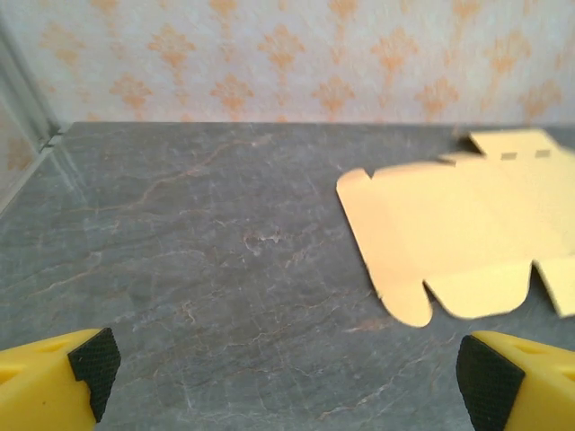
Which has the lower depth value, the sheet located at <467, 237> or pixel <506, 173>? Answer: sheet located at <467, 237>
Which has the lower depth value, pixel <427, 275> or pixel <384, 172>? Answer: pixel <427, 275>
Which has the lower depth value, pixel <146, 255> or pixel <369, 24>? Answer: pixel <146, 255>
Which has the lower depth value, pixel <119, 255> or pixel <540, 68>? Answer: pixel <119, 255>
